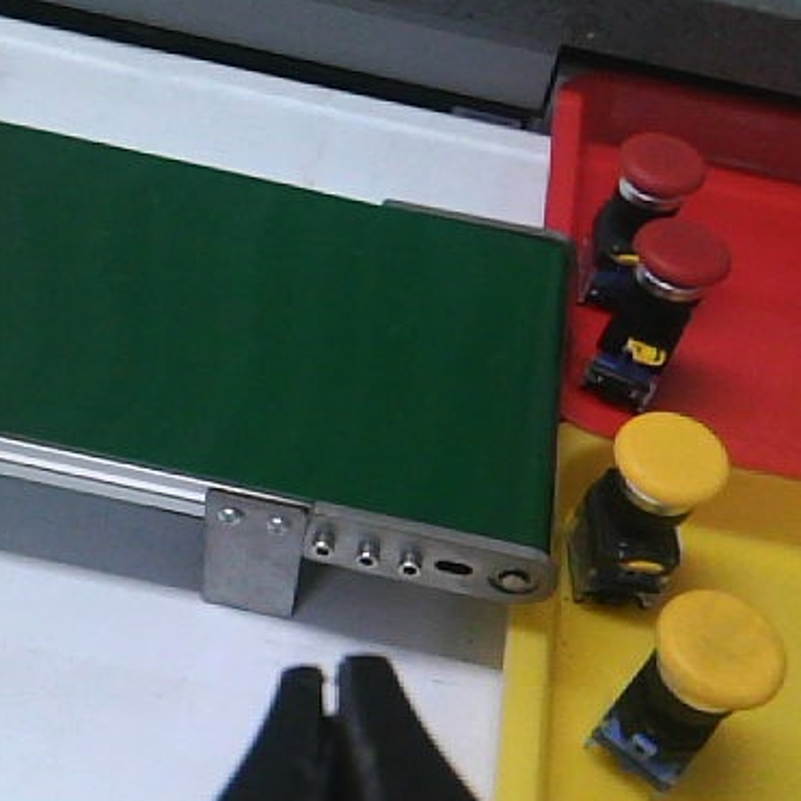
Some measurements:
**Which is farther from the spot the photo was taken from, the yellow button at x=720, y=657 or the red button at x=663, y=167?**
The red button lies farther out.

